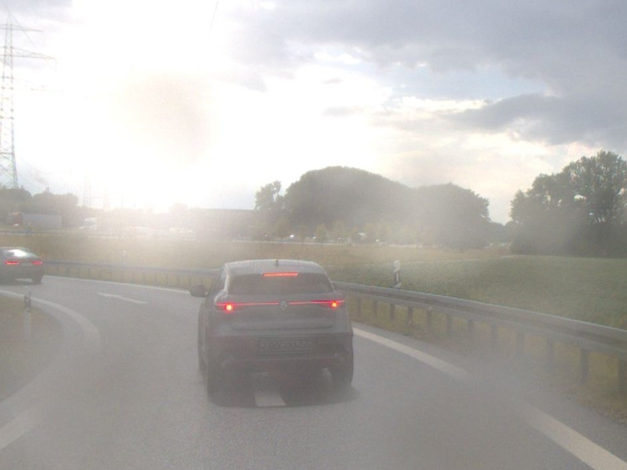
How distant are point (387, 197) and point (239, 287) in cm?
1121

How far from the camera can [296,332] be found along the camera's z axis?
38.8ft

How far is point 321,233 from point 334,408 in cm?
184

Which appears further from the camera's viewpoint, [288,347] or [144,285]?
[144,285]

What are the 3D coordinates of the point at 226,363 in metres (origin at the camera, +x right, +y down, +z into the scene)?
(-0.94, 1.34, 11.71)

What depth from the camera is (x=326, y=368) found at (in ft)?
38.9

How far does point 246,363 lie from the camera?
462 inches

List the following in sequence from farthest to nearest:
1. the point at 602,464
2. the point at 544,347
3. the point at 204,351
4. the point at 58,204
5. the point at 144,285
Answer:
the point at 144,285, the point at 58,204, the point at 544,347, the point at 204,351, the point at 602,464

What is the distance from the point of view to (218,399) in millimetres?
11661

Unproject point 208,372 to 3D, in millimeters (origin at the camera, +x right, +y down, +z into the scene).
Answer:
(-1137, 1418, 11639)

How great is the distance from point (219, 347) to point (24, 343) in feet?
32.0

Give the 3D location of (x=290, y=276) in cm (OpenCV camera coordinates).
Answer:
(-25, 44, 1186)

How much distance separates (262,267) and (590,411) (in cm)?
382

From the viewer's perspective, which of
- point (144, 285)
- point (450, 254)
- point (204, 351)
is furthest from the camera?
point (144, 285)

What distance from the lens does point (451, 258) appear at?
22.6 metres

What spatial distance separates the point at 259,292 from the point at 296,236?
2.38 ft

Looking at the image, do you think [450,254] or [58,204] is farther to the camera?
[450,254]

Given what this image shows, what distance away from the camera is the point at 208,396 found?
11.7 metres

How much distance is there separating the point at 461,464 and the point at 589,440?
1309mm

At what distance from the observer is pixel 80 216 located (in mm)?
20759

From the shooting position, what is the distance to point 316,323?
11877mm

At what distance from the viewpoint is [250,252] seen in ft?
38.2

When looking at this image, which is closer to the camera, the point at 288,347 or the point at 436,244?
the point at 288,347
